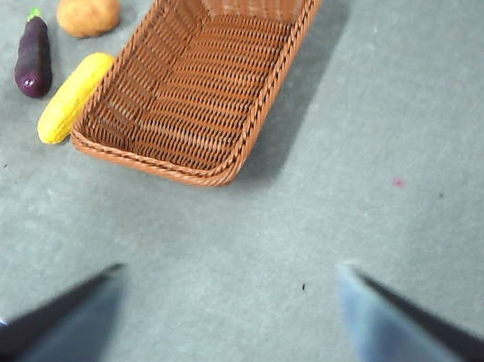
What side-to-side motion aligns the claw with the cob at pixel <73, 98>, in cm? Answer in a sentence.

With respect to the gripper tips, the lateral displacement of the cob at pixel <73, 98> is 19.4 centimeters left.

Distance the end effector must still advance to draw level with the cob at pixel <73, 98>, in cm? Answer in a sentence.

The along-axis distance from the fingertips to the cob at pixel <73, 98> works out to 36.8 centimeters.

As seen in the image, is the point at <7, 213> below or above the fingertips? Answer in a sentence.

The point at <7, 213> appears above the fingertips in the image.

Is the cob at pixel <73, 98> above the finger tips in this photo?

Yes.

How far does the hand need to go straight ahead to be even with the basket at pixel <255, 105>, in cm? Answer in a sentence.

The approach-axis offset between the TCP and the basket at pixel <255, 105> is 26.2 centimeters.

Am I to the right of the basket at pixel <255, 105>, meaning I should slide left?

No

